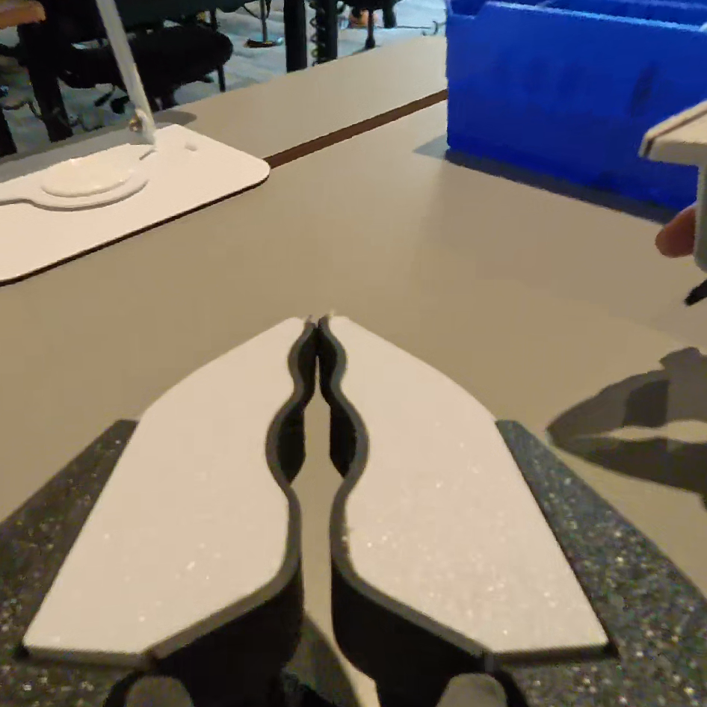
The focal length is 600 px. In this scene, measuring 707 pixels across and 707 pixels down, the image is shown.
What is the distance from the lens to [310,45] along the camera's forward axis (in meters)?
3.465

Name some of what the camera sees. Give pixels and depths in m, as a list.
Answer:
- blue bin (690,79): 0.358 m
- white stand (77,196): 0.396 m

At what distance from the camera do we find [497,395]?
0.869ft

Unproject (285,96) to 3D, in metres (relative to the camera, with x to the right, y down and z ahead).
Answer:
(-0.069, -0.247, 0.589)

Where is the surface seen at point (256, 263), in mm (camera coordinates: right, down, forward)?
(-58, -52, 349)

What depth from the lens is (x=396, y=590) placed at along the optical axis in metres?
0.070

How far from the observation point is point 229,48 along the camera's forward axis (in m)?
2.180

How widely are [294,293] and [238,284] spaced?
0.033 metres

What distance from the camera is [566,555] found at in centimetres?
7.6

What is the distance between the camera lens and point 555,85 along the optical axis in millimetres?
408

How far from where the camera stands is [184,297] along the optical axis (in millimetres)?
322

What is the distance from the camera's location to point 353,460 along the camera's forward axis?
0.313 ft
